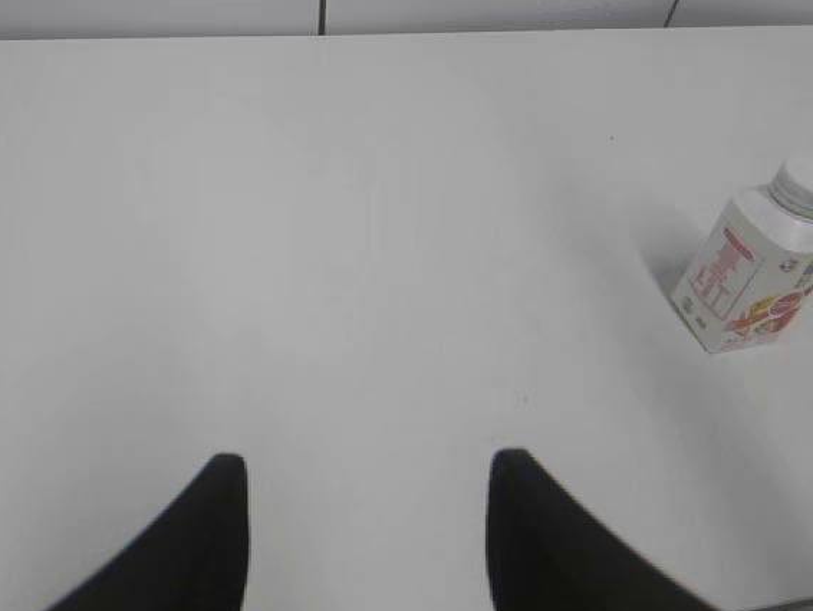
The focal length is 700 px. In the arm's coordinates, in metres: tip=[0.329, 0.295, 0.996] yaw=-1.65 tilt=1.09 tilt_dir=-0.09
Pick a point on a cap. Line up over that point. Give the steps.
Cap: at (792, 186)
Going straight down, the gripper lands: below the picture
Offset right in the picture ≈ 0.239 m
Offset up in the picture ≈ 0.255 m
Picture right, in the arm's axes = (cos(yaw), sin(yaw)) = (cos(-1.65), sin(-1.65)) = (-0.079, -0.997)
Picture up, in the arm's axes = (-sin(yaw), cos(yaw)) = (0.997, -0.079)
Move = offset right × picture right + offset up × picture up = 0.239 × (-0.079, -0.997) + 0.255 × (0.997, -0.079) = (0.235, -0.258) m
New position = tip + move = (0.329, 0.295) + (0.235, -0.258) = (0.564, 0.037) m
Length of the move = √(0.235² + (-0.258)²) = 0.349 m
Already lined up (within 0.02 m)? 0.349 ≥ 0.02, so no
